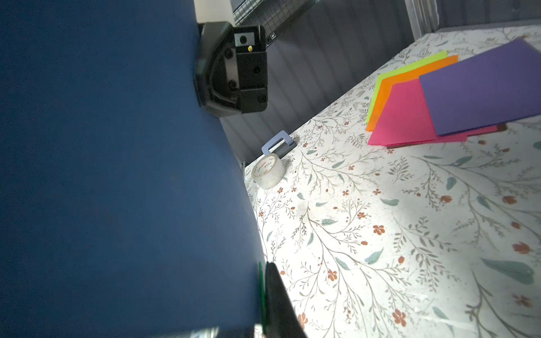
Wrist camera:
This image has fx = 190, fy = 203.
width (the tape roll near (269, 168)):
0.093 metres.
